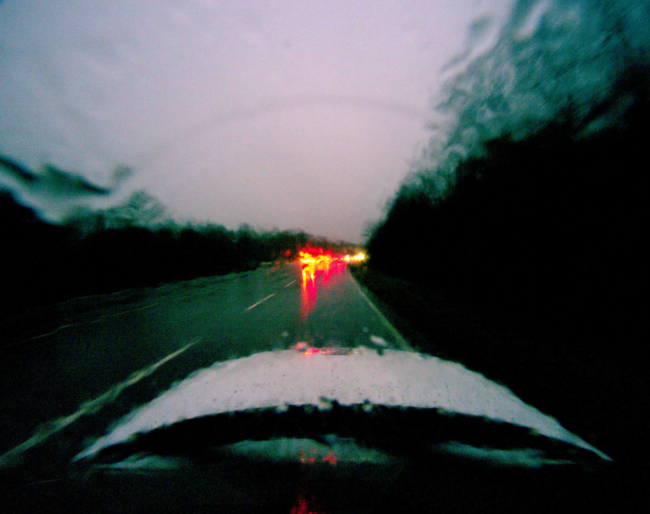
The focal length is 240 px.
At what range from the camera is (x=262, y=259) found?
35.6 metres

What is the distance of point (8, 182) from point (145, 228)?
1281 centimetres

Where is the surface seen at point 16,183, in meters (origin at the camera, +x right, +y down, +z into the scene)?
(-20.17, -4.56, 15.66)

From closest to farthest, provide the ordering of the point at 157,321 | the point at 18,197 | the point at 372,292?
the point at 157,321 → the point at 372,292 → the point at 18,197

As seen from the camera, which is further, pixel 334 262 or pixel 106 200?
pixel 334 262

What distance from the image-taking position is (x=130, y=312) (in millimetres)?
7218

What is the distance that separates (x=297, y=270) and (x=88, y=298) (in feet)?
215

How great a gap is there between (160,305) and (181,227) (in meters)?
29.7

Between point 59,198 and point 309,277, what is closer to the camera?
point 59,198

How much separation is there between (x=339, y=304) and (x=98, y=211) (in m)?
32.0

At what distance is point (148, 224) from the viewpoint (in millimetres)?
28202

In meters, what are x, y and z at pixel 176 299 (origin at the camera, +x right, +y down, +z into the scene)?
(-5.83, 1.65, 9.30)

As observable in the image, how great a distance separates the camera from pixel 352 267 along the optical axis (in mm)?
34771

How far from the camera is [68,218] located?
18.8m

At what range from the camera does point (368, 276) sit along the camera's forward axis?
18206mm

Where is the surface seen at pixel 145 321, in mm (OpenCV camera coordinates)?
(-4656, 1646, 6146)

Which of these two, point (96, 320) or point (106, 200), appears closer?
point (96, 320)

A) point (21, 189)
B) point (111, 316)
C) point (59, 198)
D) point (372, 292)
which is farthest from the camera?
point (59, 198)

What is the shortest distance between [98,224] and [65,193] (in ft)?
25.5

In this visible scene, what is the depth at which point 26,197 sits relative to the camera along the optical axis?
16.5 meters

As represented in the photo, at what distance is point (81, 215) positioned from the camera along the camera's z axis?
19120 mm

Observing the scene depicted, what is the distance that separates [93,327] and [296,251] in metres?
69.7

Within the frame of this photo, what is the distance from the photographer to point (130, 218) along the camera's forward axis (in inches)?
1095
